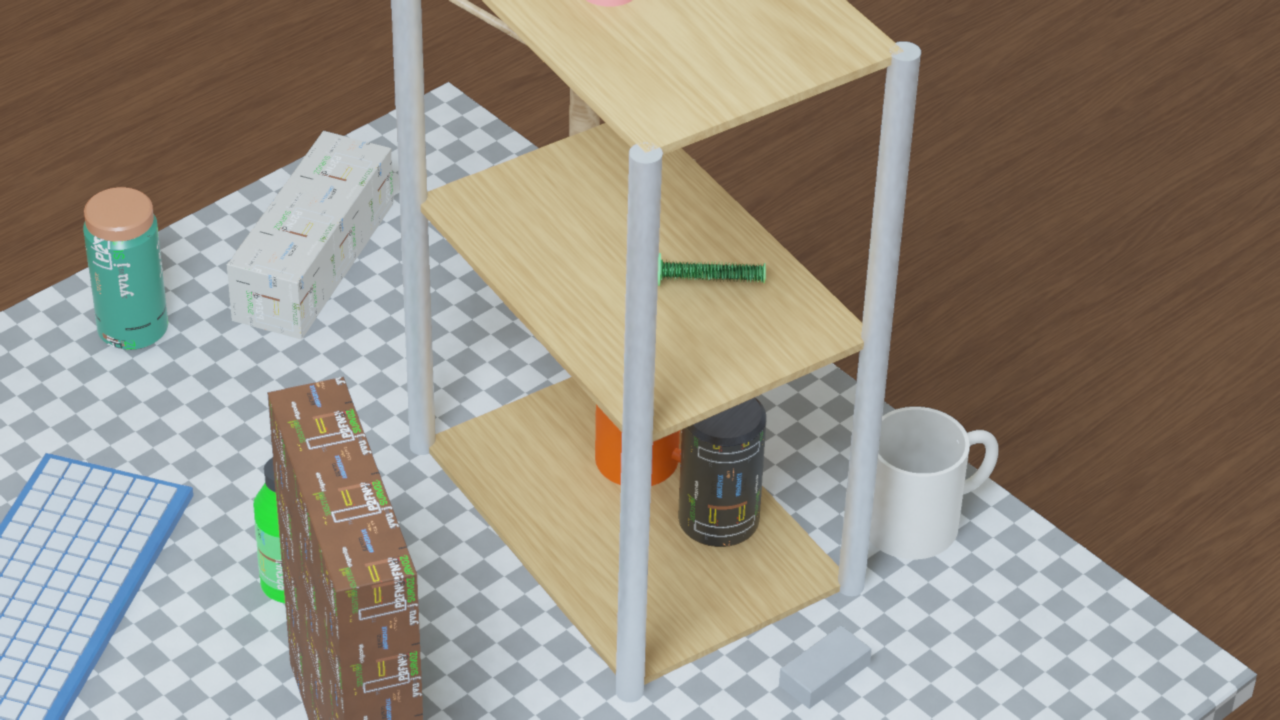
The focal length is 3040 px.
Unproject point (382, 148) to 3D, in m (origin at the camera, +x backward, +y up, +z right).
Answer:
(-2.710, 0.189, -0.230)

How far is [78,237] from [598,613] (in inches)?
58.31

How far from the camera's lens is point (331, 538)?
2046 millimetres

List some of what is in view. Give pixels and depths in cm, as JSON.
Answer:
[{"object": "mug", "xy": [923, 481], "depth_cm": 238.4}, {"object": "box", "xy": [310, 235], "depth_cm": 262.0}]

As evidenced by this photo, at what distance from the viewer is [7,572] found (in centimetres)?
238.9

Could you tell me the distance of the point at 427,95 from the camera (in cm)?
287.4

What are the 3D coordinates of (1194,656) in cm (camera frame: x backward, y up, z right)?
(-237.4, -23.2, 43.3)

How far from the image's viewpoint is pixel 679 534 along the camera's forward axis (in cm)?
244.8

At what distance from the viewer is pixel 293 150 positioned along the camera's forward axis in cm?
380.1

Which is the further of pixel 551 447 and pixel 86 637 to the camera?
pixel 551 447

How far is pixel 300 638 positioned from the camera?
2250 millimetres

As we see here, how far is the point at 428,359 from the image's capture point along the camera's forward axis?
2450 mm

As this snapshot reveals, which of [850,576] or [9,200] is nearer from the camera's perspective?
[850,576]

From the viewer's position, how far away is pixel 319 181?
267.4cm

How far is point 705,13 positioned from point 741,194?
5.488 ft

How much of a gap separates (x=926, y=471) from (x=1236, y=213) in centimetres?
139.5

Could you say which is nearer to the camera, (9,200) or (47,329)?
(47,329)

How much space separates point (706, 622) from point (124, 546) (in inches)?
18.35
